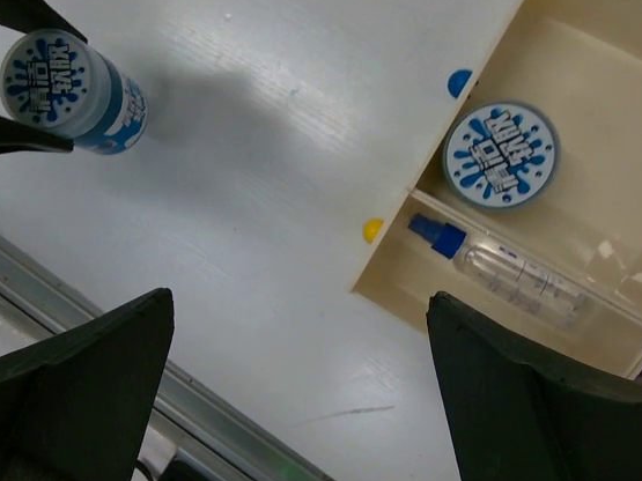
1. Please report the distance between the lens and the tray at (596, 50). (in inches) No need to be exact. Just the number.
12
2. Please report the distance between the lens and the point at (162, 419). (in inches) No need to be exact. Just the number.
16
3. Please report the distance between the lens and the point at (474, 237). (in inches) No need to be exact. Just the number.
13
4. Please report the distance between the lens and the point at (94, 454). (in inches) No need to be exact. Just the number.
4
